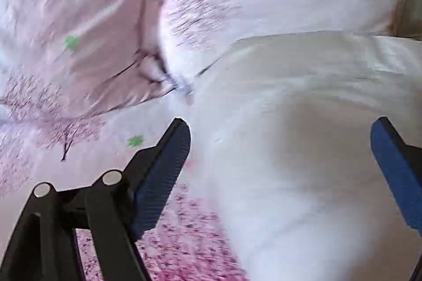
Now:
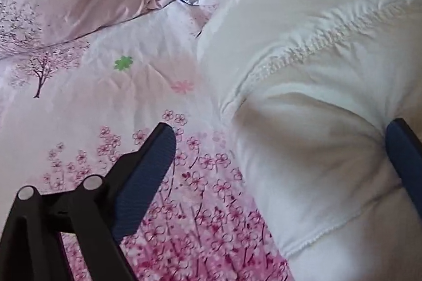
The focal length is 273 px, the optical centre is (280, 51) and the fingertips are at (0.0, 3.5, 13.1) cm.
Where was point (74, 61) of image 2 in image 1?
[93, 135]
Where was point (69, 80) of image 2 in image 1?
[91, 149]
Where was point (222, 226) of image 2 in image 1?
[215, 260]
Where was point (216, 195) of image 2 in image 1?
[210, 240]
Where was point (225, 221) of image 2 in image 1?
[217, 257]
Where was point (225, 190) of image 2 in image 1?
[217, 237]
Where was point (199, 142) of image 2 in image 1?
[198, 204]
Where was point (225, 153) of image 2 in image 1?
[217, 211]
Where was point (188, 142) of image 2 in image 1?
[190, 203]
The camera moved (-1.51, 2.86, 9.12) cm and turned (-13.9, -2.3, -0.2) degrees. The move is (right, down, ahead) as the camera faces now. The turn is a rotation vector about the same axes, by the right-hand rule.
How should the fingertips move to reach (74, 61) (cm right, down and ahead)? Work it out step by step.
Match in image 1: (93, 135)
Lens distortion: large, but it mostly cancels out here
With the camera's turn undone = (93, 135) rotated by (13.9, 2.3, 0.2) degrees = (116, 64)
Shift in x = 116 - 74 = 42 px
Pixels from centre = 116 - 280 = -164 px
Depth = (focal length × move right - pixels from centre × move ahead) / shift = (273 × (-1.51) - (-164) × 9.12) / 42 = (-412.23 - (-1495.68)) / 42 = 1083.45 / 42 = 25.8 cm
Right of the camera ≈ -24.7 cm
Down from the camera ≈ 1.2 cm
From the fingertips = (right, down, depth) - fingertips = (-24.7, 1.2, 25.8) - (0.0, 3.5, 13.1) = (-24.7, -2.3, 12.7) cm
Between the fingers? no
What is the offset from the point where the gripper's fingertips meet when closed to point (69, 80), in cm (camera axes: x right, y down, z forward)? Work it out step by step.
Match in image 1: (91, 149)
Lens distortion: large, but it mostly cancels out here
With the camera's turn undone = (91, 149) rotated by (13.9, 2.3, 0.2) degrees = (116, 77)
Shift in x = 116 - 69 = 47 px
Pixels from centre = 116 - 280 = -164 px
Depth = (focal length × move right - pixels from centre × move ahead) / shift = (273 × (-1.51) - (-164) × 9.12) / 47 = (-412.23 - (-1495.68)) / 47 = 1083.45 / 47 = 23.1 cm
Right of the camera ≈ -23.3 cm
Down from the camera ≈ 3.1 cm
From the fingertips = (right, down, depth) - fingertips = (-23.3, 3.1, 23.1) - (0.0, 3.5, 13.1) = (-23.3, -0.4, 10.0) cm
Between the fingers? no
